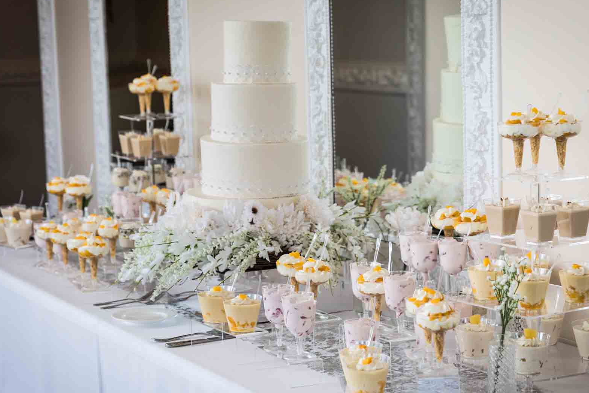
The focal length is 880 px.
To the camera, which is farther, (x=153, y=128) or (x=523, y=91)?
(x=153, y=128)

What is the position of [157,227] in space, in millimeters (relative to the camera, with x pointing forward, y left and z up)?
(3224, 503, -113)

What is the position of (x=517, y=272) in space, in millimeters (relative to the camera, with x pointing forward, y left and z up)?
(2368, -606, -206)

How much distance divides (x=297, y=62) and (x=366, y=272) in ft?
5.69

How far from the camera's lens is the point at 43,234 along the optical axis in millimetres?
3843

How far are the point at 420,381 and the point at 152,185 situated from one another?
2.90 m

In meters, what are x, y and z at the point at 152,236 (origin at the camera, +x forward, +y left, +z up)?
(3.18, 0.51, -0.15)

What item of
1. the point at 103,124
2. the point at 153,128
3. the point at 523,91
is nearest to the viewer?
the point at 523,91

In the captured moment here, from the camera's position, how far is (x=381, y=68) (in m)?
3.58

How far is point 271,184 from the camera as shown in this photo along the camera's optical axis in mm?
3257

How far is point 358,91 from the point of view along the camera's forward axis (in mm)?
3745

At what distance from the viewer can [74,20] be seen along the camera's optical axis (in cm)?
618

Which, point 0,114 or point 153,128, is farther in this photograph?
point 0,114

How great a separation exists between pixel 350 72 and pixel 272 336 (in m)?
1.47

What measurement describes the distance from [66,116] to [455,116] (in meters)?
3.98

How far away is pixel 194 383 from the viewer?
2.56 meters

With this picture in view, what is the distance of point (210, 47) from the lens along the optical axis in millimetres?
4958

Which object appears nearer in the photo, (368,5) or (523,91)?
(523,91)

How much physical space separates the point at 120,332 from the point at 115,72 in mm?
3188

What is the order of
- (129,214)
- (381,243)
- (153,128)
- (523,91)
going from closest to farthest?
1. (523,91)
2. (381,243)
3. (129,214)
4. (153,128)

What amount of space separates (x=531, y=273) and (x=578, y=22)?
0.82m

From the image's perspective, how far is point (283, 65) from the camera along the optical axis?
129 inches

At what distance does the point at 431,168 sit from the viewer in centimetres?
335
